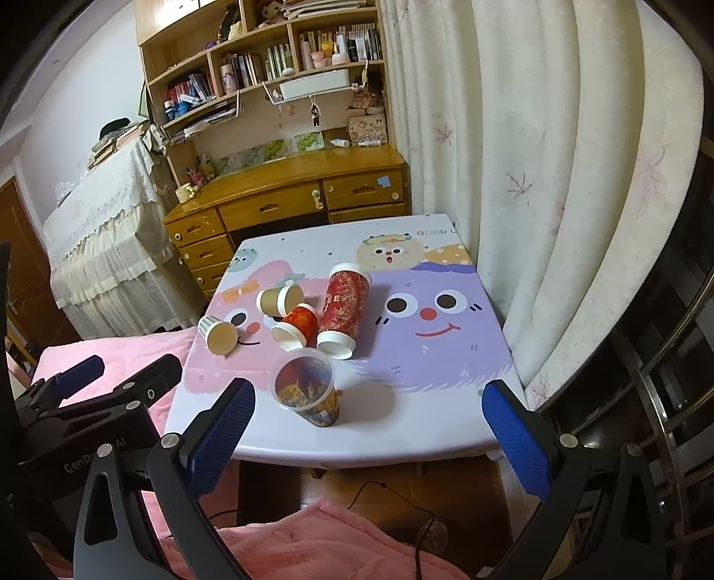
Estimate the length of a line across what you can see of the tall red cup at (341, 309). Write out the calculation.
True size ≈ 7.0 cm
Edge pixels: (324, 306), (362, 314)
Apparent size = √((362 - 324)² + (314 - 306)²) = 39 px
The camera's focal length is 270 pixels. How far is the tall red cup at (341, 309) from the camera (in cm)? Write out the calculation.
Distance from the camera = focal length · true size / apparent size = 270 · 7.0 / 39 = 48.5 cm
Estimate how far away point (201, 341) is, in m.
0.55
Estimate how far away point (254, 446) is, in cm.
38.2
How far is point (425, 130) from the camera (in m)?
0.67
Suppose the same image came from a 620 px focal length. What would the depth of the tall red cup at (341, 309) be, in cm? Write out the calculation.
Distance from the camera = focal length · true size / apparent size = 620 · 7.0 / 39 = 111.3 cm
